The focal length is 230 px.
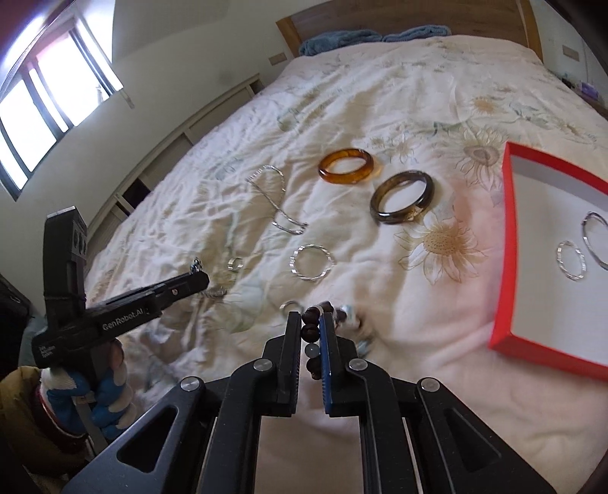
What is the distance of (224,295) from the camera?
0.817 ft

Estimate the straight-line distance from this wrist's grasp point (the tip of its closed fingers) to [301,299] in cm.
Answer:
8.8

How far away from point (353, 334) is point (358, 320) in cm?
1.1

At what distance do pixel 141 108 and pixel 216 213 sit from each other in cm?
139.0

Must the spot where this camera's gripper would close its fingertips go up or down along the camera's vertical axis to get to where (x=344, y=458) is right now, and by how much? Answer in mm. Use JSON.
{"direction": "down", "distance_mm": 103}

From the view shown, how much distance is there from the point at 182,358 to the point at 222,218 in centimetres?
19.7

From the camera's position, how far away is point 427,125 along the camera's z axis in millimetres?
284

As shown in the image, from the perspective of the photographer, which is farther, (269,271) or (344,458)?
(269,271)

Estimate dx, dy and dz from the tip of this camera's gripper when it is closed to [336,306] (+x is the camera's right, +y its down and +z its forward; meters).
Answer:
(0.021, 0.002, 0.057)

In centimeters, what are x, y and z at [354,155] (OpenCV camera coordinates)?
(6.3, -14.6, 30.5)

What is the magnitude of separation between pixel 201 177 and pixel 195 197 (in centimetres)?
13.7

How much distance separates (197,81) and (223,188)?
5.208ft

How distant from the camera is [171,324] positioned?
0.250 m

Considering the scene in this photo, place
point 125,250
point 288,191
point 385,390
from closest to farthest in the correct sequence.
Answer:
point 385,390, point 288,191, point 125,250

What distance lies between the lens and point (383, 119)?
34.4cm

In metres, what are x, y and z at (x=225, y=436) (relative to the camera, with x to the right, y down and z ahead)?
(-0.020, 0.043, 0.042)

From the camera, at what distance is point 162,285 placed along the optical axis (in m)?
0.165

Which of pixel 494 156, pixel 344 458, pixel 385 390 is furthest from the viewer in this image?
pixel 494 156

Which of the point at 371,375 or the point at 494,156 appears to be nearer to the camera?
the point at 371,375

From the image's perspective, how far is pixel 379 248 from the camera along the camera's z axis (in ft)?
0.688

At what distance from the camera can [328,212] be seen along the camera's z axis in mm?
259

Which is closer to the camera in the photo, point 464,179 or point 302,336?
point 302,336

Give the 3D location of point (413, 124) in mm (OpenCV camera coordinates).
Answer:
(161, -208, 294)

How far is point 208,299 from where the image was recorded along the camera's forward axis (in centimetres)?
25.6

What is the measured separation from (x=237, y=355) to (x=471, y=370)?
0.195m

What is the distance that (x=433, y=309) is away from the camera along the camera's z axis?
0.158m

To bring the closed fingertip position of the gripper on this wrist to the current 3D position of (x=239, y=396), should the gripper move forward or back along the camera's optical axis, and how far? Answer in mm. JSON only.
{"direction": "back", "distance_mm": 71}
